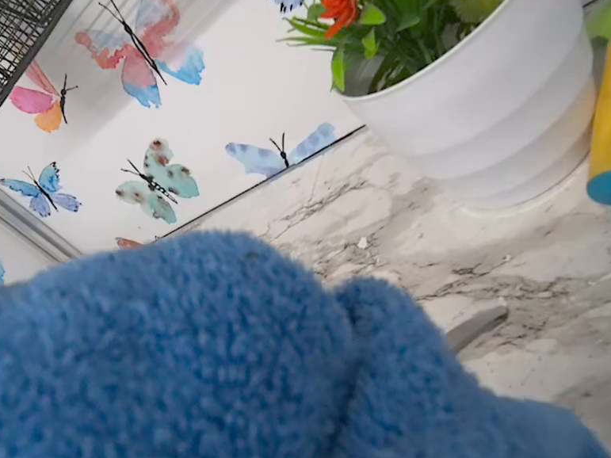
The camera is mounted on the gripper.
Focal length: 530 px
shallower of the surface at column 299, row 81 and the surface at column 391, row 37 = The surface at column 391, row 37
shallower of the surface at column 300, row 215 and the surface at column 511, row 308 = The surface at column 511, row 308
shallower of the surface at column 502, row 311 and the surface at column 604, row 374 = The surface at column 604, row 374
the surface at column 391, row 37 to the surface at column 604, row 374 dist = 17.7 cm
the surface at column 511, row 308–the surface at column 300, row 215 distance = 24.9 cm
